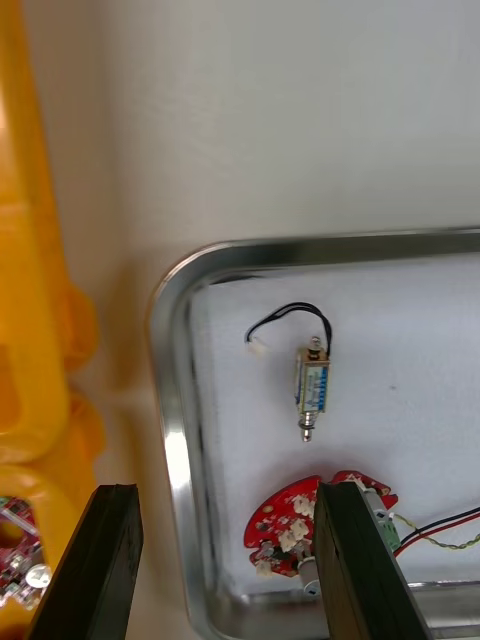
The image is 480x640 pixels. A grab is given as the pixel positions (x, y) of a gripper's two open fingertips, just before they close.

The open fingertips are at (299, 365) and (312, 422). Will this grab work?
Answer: No

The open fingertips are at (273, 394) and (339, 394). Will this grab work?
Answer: Yes

